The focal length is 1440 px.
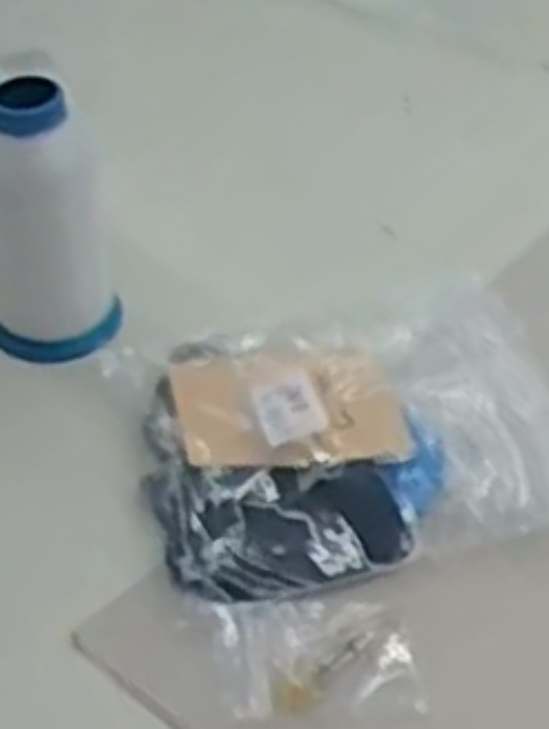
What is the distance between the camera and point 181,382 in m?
0.61

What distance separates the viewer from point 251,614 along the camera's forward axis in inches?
20.77

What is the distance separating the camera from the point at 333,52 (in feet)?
2.78

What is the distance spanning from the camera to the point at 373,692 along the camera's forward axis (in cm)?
50.8

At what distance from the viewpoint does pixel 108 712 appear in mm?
507

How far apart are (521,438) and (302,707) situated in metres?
0.14

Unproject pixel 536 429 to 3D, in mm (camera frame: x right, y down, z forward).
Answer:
(102, 25, 569)

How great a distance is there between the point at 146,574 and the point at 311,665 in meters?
0.07

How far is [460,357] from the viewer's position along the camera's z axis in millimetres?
590

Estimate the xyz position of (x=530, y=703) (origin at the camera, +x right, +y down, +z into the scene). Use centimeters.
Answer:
(8.8, 11.7, 50.5)

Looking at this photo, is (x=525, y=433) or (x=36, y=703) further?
(x=525, y=433)

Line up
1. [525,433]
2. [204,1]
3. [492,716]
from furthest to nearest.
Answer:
[204,1] > [525,433] > [492,716]

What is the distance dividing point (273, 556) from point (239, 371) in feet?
0.31

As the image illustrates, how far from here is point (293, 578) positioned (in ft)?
1.76

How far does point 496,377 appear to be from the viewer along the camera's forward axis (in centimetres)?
58.1

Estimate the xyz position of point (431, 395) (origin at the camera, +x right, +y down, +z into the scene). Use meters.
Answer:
(0.063, 0.012, 0.584)

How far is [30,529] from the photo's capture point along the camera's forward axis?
0.57m

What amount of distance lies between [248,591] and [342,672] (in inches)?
1.82

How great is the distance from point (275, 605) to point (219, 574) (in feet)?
0.08

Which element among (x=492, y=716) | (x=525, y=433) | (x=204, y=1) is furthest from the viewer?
(x=204, y=1)

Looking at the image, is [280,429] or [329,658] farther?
[280,429]

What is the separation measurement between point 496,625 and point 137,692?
131 millimetres

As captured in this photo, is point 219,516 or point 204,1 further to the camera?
point 204,1
